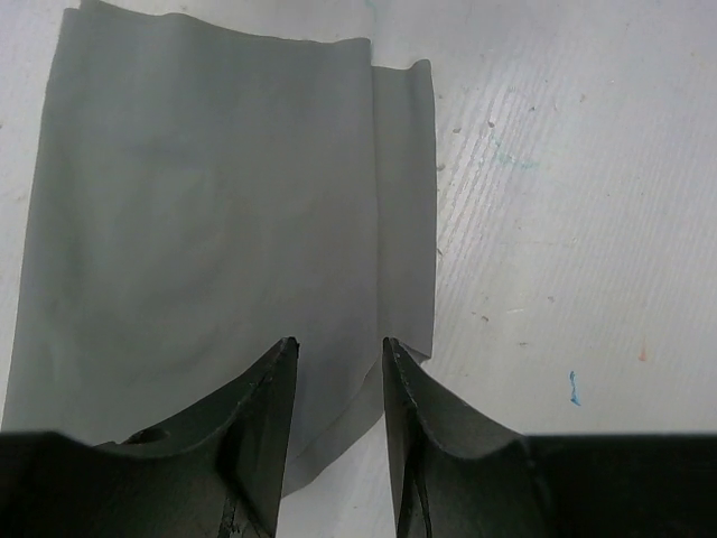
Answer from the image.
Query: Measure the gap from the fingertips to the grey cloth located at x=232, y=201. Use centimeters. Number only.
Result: 7.9
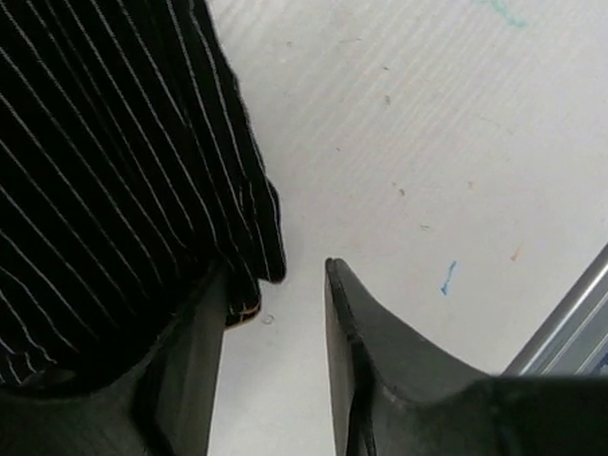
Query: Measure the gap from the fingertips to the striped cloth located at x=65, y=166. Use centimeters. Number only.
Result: 6.1
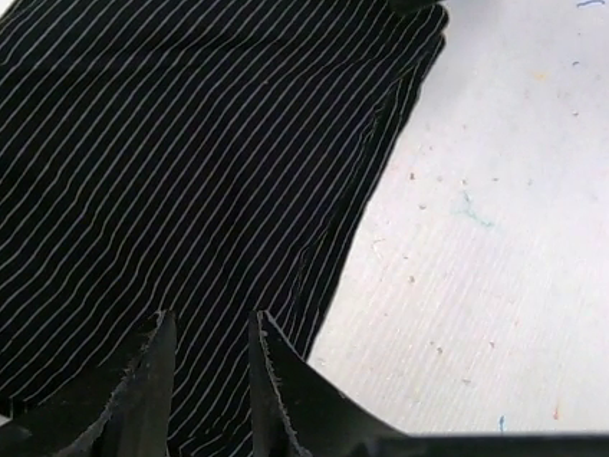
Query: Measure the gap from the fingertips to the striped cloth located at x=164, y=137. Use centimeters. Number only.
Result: 10.1
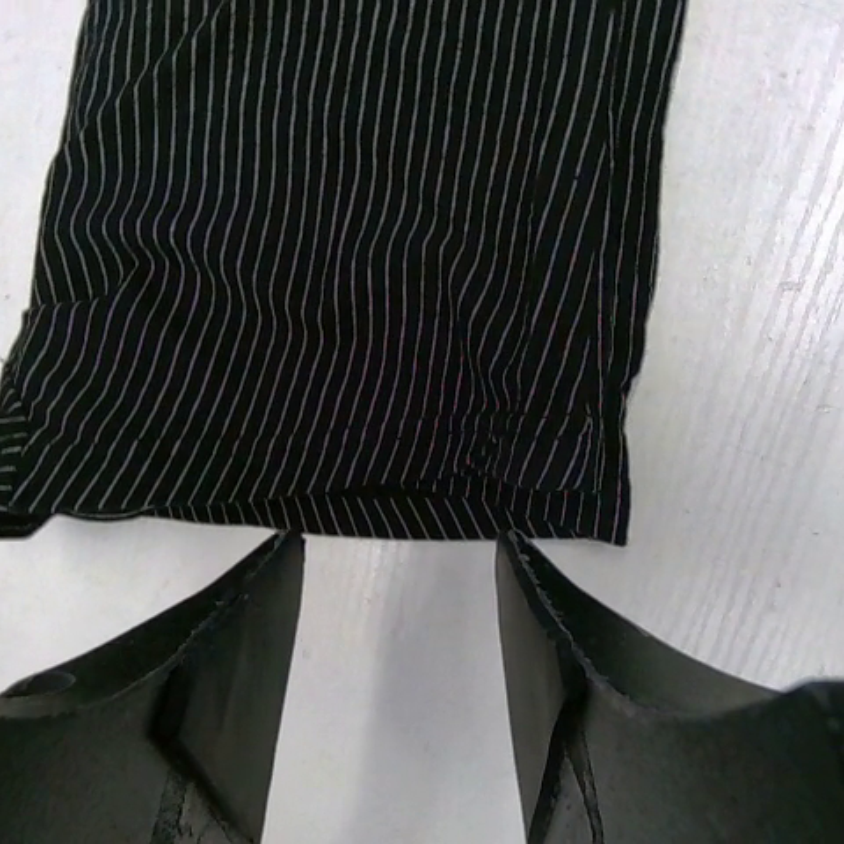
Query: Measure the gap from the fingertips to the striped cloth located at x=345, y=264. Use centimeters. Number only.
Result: 8.6
